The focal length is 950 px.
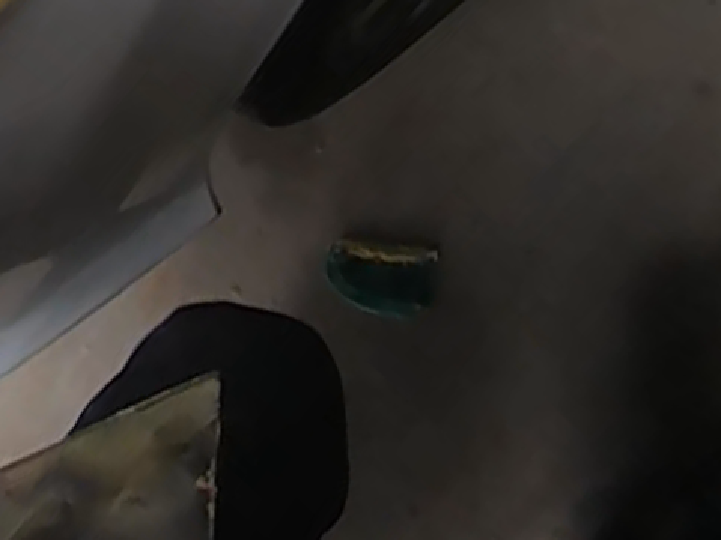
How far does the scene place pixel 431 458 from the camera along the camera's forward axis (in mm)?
845

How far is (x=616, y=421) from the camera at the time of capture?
2.992 feet

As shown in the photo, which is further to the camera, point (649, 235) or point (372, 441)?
point (649, 235)

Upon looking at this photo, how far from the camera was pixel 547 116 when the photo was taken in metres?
0.936

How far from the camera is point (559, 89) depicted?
0.938 m

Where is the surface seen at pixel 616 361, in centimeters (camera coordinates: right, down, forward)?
(24.3, 8.6, 93.3)

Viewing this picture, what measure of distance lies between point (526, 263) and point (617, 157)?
0.464ft

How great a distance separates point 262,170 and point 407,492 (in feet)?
1.045

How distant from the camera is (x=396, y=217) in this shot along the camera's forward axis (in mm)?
906

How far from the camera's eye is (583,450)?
90.4 centimetres

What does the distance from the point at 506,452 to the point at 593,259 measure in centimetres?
20.1

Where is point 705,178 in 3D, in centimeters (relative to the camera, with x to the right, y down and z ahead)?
(33.5, -9.1, 95.0)

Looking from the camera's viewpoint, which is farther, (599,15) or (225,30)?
(599,15)

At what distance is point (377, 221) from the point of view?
90.4 centimetres

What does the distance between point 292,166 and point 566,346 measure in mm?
306

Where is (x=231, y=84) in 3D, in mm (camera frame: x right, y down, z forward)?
(-58, -82, 418)

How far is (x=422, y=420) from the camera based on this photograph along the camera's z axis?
842 mm

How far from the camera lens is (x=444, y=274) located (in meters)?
0.899

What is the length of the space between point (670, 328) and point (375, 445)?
1.075ft

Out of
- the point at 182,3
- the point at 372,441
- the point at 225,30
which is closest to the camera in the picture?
the point at 182,3

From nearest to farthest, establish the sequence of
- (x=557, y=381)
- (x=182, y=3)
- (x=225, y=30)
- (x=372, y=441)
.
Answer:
(x=182, y=3)
(x=225, y=30)
(x=372, y=441)
(x=557, y=381)

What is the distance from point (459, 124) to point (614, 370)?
0.277 m

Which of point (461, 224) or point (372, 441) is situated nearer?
point (372, 441)
